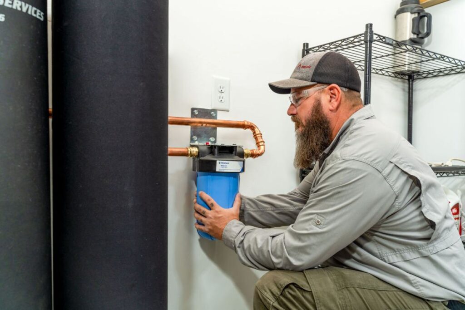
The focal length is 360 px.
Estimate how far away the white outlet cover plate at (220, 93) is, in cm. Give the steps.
Endpoints: (221, 76), (220, 110)
True span ≈ 10.6 cm
Apparent span = √((221 - 220)² + (110 - 76)²) = 34 px
Depth = focal length × true span / apparent span = 360 × 10.6 / 34 = 112.2 cm
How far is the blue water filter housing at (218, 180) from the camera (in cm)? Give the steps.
Endpoints: (222, 144), (222, 207)
True span ≈ 17.1 cm
Apparent span = 207 - 144 = 63 px
Depth = focal length × true span / apparent span = 360 × 17.1 / 63 = 97.7 cm
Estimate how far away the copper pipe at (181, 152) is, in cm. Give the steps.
Endpoints: (167, 151), (198, 151)
True span ≈ 8.4 cm
Apparent span = 198 - 167 = 31 px
Depth = focal length × true span / apparent span = 360 × 8.4 / 31 = 97.5 cm
